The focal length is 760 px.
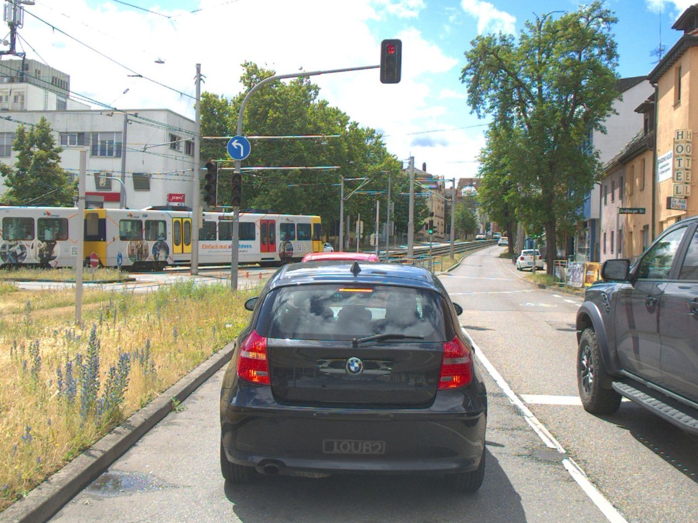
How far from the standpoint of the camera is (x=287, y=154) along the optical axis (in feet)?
239

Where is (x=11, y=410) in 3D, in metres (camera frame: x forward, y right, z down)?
(6.31, -2.82, 1.18)

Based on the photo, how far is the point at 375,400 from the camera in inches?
169

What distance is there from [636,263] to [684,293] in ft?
2.39

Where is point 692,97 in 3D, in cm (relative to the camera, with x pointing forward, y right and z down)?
(2701, 1198, -548)

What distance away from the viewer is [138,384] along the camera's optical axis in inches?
288

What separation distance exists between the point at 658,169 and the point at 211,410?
2851cm

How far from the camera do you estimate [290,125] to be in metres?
73.9

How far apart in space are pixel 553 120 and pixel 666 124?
22.0ft

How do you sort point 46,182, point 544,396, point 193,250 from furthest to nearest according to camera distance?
1. point 46,182
2. point 193,250
3. point 544,396

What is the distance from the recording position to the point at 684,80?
2780 cm

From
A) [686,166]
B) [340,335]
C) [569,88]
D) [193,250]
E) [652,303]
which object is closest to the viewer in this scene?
[340,335]

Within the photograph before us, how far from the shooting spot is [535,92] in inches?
1522

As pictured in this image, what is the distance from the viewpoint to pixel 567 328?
51.3 feet

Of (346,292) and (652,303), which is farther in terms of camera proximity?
(652,303)

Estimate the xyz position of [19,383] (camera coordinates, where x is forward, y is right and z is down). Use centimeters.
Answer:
(735, -320, 114)

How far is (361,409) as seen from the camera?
433cm

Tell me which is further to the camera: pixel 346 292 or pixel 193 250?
pixel 193 250

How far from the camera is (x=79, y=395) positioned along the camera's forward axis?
5983 millimetres

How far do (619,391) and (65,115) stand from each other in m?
70.2

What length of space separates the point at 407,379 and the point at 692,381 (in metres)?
2.42

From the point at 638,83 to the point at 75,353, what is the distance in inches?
1853

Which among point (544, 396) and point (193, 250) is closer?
point (544, 396)
